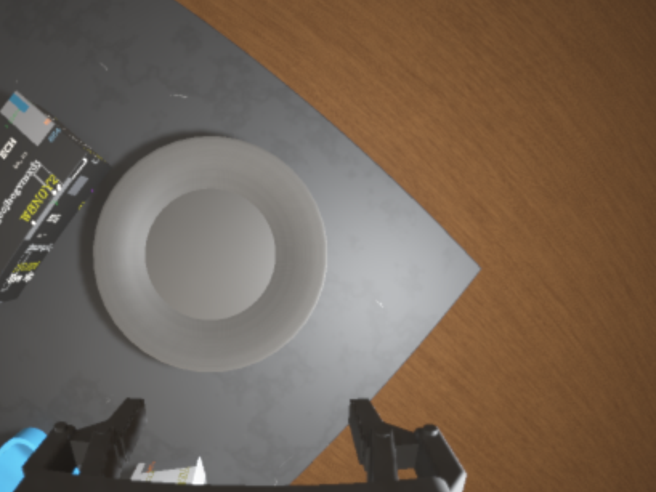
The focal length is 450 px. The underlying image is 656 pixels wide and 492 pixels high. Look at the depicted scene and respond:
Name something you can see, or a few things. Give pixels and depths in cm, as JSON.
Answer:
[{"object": "plate", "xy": [210, 254], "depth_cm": 40.8}, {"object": "box", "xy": [12, 201], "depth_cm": 31.3}]

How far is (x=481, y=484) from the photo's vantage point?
1.382 meters

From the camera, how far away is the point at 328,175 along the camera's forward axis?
16.98 inches

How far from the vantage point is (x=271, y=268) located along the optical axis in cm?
41.8

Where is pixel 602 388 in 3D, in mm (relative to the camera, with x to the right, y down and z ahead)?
(1093, 525, 1472)

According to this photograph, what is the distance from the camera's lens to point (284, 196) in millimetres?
410

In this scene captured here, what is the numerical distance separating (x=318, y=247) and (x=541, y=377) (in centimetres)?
134.3

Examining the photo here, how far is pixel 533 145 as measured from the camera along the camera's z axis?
4.609ft

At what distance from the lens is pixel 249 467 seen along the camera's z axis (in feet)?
1.371

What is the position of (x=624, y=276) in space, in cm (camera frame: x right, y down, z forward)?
(116.1, 9.0, 148.3)

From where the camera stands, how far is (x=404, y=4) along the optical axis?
133.0cm

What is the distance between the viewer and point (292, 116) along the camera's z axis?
426mm
